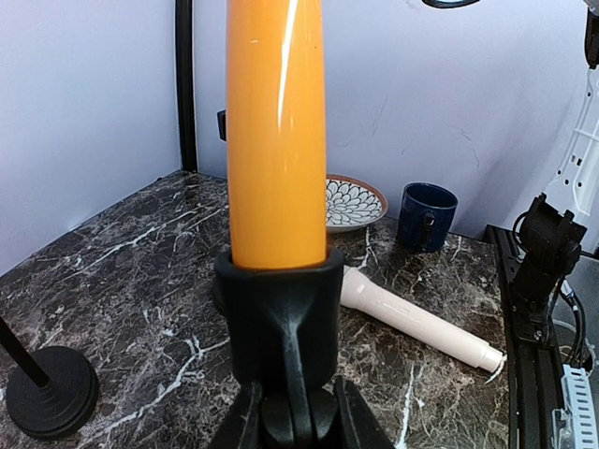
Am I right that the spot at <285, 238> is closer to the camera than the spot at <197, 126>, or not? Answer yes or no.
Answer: yes
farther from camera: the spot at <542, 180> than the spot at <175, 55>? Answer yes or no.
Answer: no
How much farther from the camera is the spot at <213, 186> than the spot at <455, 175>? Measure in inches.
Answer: ~4.1 inches
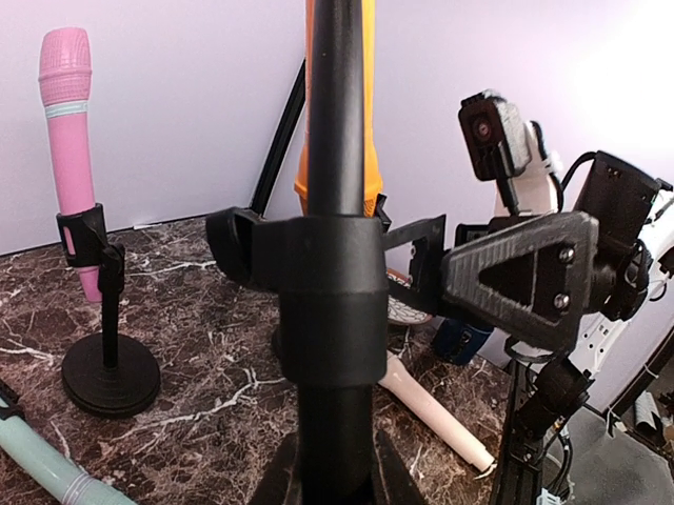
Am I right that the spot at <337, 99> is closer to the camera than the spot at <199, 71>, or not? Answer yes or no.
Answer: yes
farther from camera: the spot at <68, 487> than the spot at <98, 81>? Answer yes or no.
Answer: no
